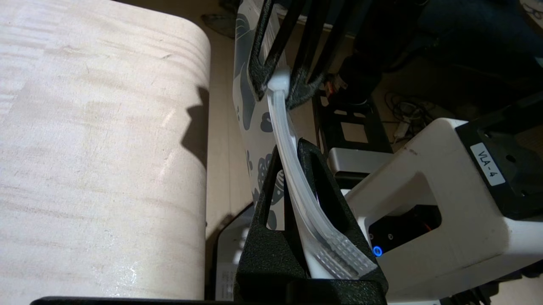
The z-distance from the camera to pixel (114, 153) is 19 cm.
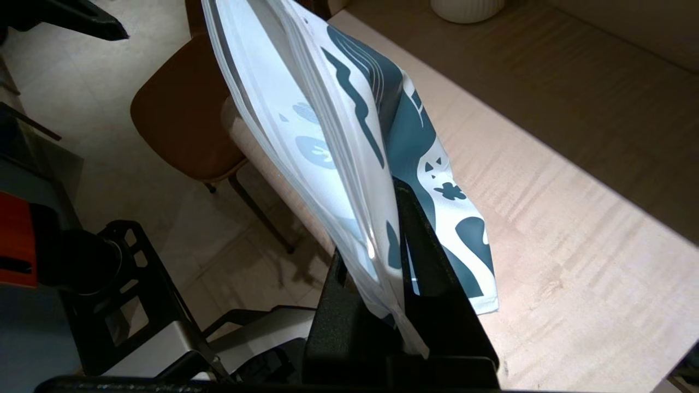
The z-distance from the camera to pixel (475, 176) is 32 cm.
